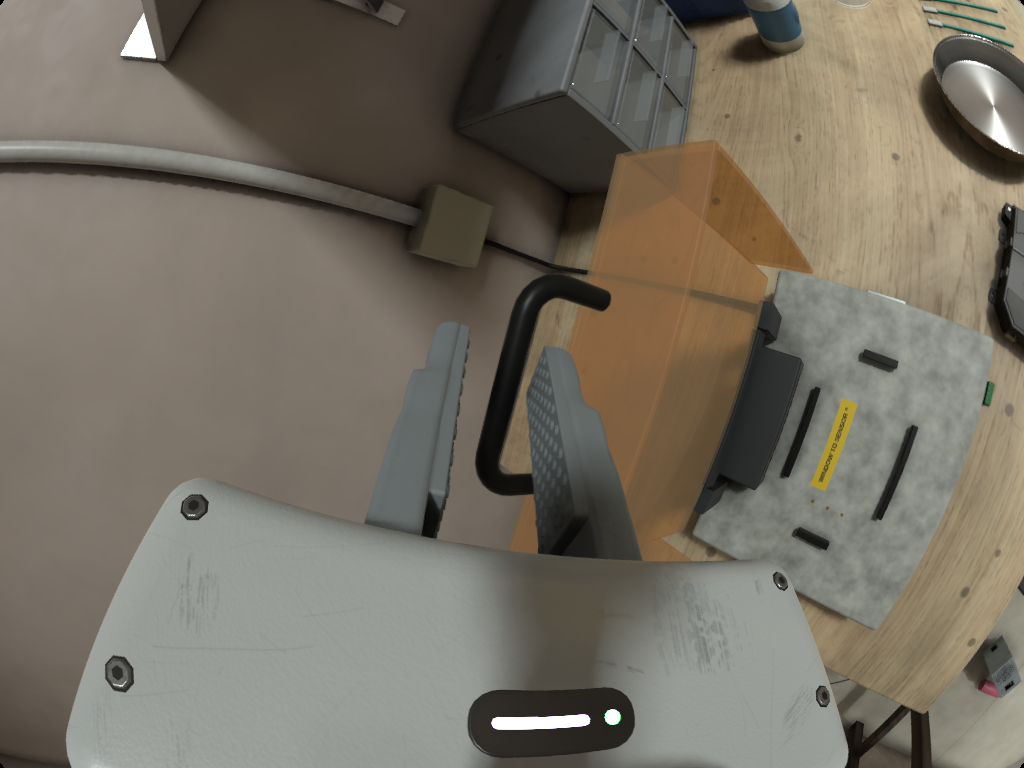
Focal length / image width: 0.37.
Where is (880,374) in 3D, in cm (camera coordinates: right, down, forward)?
(26.8, -0.7, 18.7)

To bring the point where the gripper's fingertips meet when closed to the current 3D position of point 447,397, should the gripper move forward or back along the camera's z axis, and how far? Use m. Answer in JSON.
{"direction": "back", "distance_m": 0.054}

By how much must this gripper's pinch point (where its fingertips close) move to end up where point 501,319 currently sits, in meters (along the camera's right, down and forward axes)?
(-0.009, -0.065, 0.328)

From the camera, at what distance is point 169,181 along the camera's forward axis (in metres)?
0.192

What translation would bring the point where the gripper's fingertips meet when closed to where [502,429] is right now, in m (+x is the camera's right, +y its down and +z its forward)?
(0.002, 0.030, -0.027)

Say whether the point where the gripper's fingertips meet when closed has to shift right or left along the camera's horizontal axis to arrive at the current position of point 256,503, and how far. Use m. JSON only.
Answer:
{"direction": "left", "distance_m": 0.029}

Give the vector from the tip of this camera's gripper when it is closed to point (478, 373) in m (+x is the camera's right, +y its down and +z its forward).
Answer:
(-0.037, 0.003, 0.332)

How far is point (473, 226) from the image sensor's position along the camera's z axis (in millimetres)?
365

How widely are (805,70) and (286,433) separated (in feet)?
2.239

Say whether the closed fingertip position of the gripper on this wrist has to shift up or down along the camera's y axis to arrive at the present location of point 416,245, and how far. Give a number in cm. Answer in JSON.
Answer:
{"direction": "up", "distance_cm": 11.7}

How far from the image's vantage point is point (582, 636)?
0.129 ft

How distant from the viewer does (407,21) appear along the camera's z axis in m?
0.258

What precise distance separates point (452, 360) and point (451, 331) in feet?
0.052

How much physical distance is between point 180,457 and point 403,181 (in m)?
0.348

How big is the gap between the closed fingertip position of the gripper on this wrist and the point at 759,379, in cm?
20.2

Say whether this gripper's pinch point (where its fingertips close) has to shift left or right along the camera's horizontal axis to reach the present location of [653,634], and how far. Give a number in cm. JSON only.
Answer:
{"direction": "right", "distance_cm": 2.3}

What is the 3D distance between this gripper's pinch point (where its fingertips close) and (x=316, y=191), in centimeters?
25.3

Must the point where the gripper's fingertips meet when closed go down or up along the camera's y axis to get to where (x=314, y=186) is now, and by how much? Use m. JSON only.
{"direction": "up", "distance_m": 0.152}

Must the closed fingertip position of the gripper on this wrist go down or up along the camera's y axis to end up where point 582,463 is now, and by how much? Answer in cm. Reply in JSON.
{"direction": "down", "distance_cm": 3.4}

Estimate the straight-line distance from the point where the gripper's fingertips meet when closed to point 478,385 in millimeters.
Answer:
340
